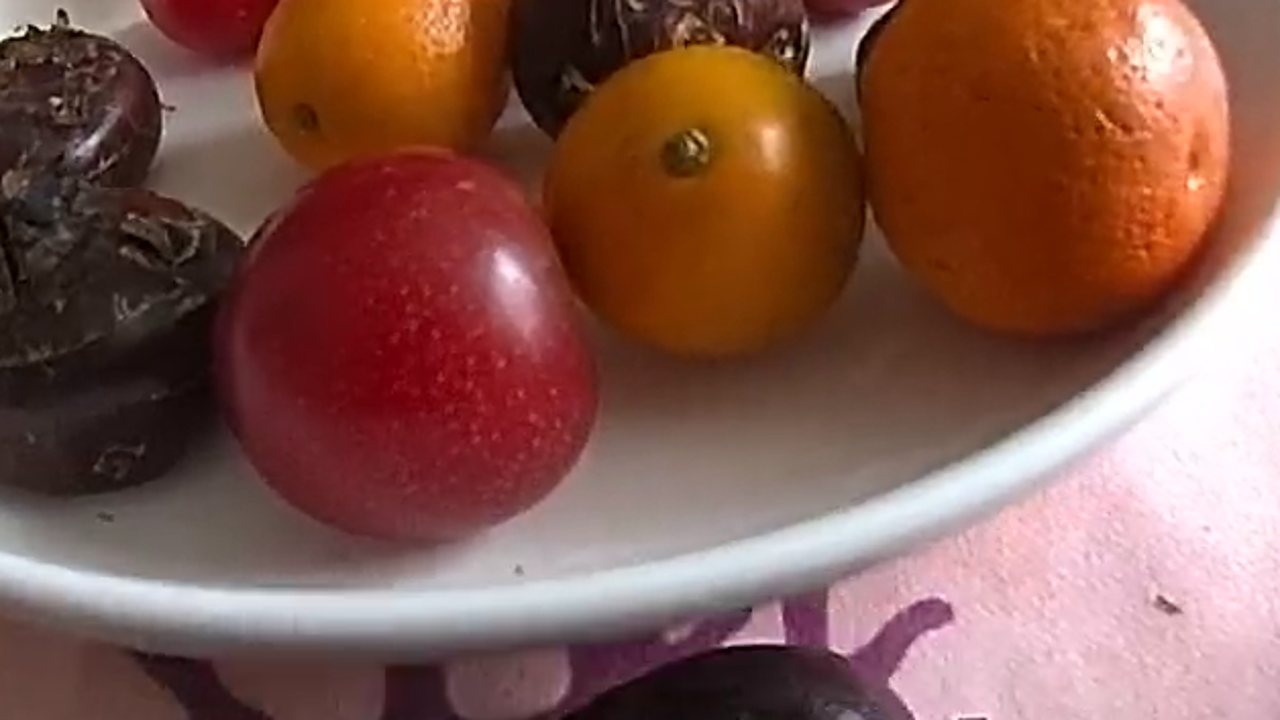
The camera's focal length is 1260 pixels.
Query: Please tell me whether the white oval plate or the small red tomato @ (x=408, y=368) is farther from the camera.
Result: white oval plate
Query: How wide is the small red tomato @ (x=408, y=368), for grasping purposes? Measure in cm. Digits only.
Result: 3.6
